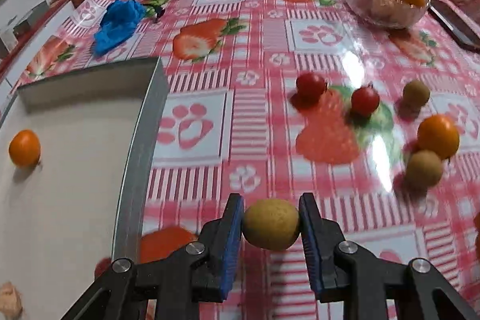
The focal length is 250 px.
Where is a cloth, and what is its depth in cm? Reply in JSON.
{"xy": [120, 21], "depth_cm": 26.7}
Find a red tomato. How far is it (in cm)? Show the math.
Position in the image: (364, 99)
Endpoints: (354, 90), (375, 111)
Apparent size = sqrt((375 - 354)^2 + (111 - 90)^2) = 30 px
Actual size: about 2.2 cm
Distance = focal length * actual size / apparent size = 250 * 2.2 / 30 = 18.3 cm
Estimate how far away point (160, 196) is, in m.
0.149
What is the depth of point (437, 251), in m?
0.123
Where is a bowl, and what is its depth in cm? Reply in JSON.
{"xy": [377, 8], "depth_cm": 24.4}
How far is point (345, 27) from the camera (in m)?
0.262
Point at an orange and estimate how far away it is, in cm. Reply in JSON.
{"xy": [438, 135], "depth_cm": 14.3}
